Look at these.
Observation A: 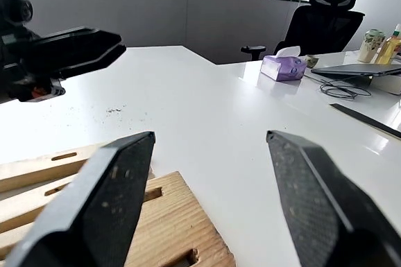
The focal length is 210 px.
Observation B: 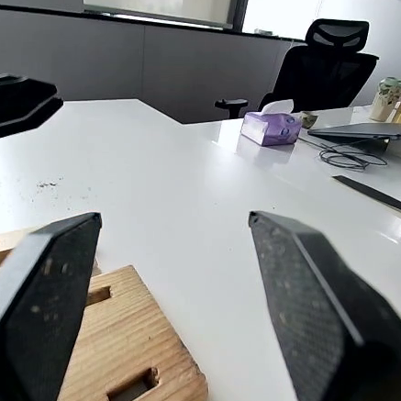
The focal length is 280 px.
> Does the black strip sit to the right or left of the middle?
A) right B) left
A) right
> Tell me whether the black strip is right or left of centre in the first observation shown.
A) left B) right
B) right
